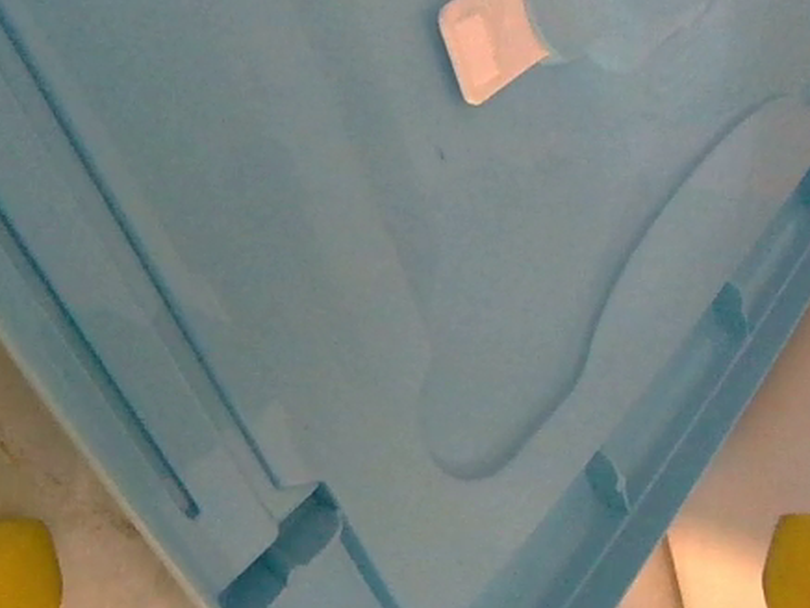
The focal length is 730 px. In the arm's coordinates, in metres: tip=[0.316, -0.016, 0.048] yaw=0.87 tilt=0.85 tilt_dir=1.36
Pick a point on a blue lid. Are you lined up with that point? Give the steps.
Blue lid: at (405, 353)
Going straight down, the gripper lands at: (274, 493)
Offset right in the picture ~ 0.029 m
Offset up in the picture ~ 0.019 m
Picture right, in the arm's axes = (cos(yaw), sin(yaw)) = (cos(0.87), sin(0.87)) = (0.645, 0.764)
Picture up, in the arm's axes = (-sin(yaw), cos(yaw)) = (-0.764, 0.645)
Move = offset right * picture right + offset up * picture up = 0.029 * (0.645, 0.764) + 0.019 * (-0.764, 0.645) = (0.004, 0.034) m
Target = tip + move = (0.316, -0.016) + (0.004, 0.034) = (0.320, 0.018) m
Distance to move = sqrt(0.004**2 + 0.034**2) = 0.034 m
Lined up (within 0.02 m)? 0.034 >= 0.02, so no
